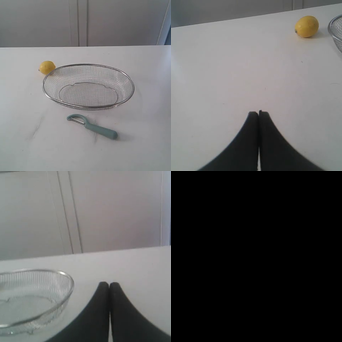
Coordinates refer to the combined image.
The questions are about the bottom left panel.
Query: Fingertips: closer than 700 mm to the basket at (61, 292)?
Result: yes
